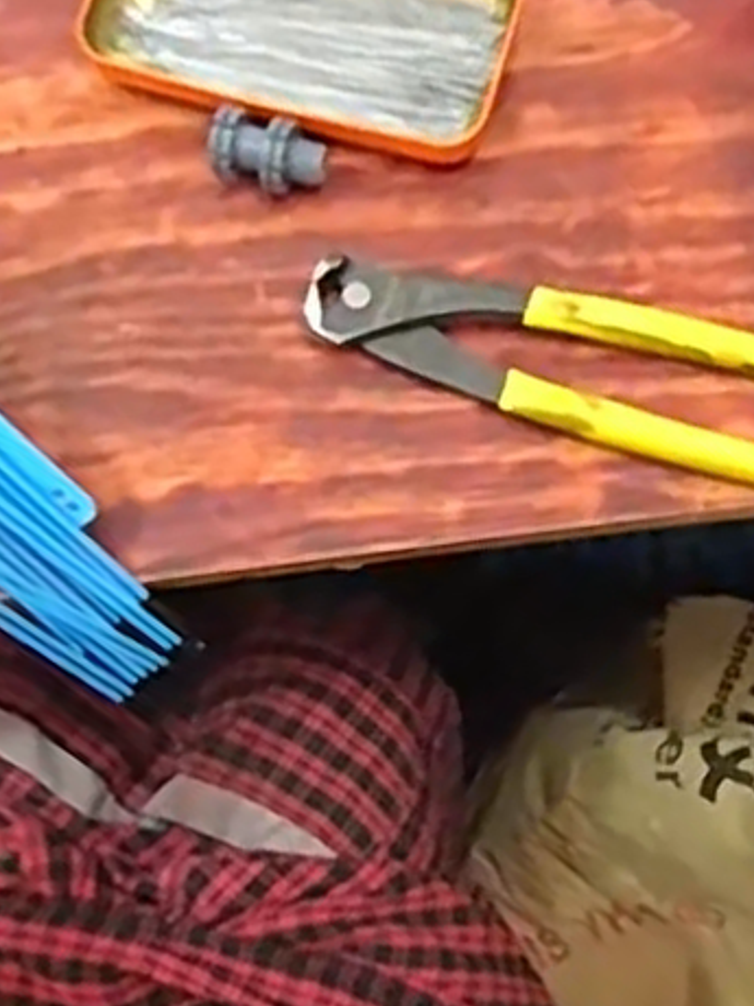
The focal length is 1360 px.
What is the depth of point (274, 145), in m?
0.455
